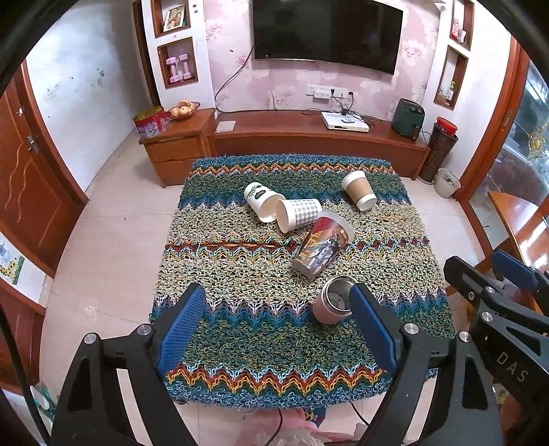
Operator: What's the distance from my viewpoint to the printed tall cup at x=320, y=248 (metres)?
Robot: 0.369 meters.
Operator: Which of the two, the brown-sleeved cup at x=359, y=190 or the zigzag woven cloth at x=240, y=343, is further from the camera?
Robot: The brown-sleeved cup.
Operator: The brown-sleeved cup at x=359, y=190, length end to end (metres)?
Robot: 0.101 meters.
